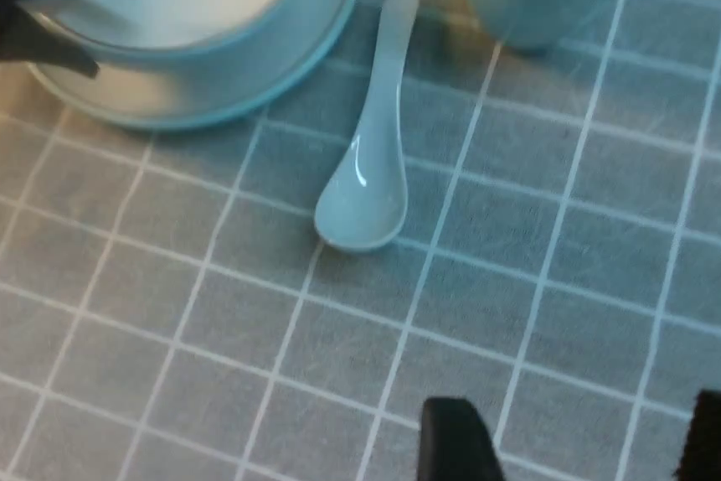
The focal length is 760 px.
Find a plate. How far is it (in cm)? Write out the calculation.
Position in the image: (190, 92)
Edges: (85, 111), (355, 0)
Span in the image = √((355 − 85)² + (111 − 0)²) = 292 px
True span ≈ 13.8 cm
Depth = focal length × true span / span in the image = 760 × 13.8 / 292 = 35.9 cm
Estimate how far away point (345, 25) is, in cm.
37.9
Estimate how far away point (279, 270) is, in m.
0.35
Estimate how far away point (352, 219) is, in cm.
33.1
